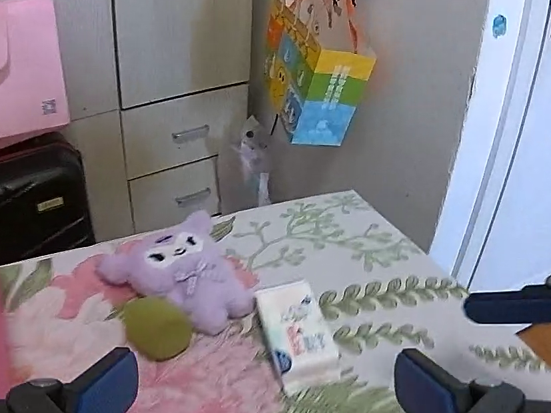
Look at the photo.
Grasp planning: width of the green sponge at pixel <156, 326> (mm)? Looks like 44mm.
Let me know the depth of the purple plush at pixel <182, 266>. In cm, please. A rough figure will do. Roughly 37cm from the viewpoint.
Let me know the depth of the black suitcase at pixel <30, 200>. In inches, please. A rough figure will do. Close to 32in.
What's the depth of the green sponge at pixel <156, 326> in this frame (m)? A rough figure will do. 0.33m.
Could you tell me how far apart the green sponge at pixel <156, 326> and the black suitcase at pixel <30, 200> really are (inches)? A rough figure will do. About 24in.
